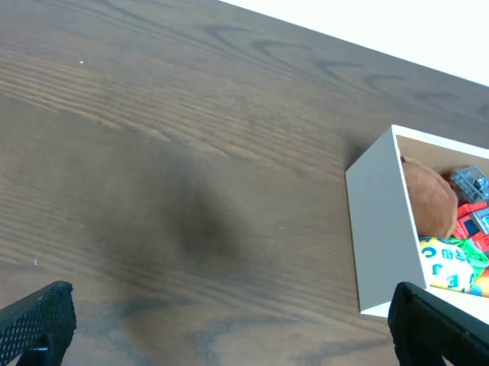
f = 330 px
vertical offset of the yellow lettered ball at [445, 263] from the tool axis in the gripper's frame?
Down 0.132 m.
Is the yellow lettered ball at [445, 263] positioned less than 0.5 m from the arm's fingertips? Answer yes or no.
Yes.
